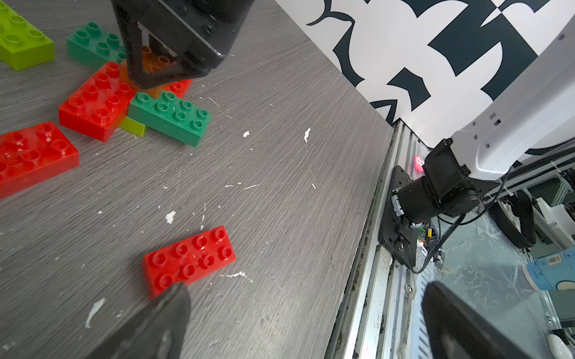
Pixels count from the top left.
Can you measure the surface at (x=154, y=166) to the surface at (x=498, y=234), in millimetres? 879 millimetres
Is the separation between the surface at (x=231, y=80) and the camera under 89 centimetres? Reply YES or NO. YES
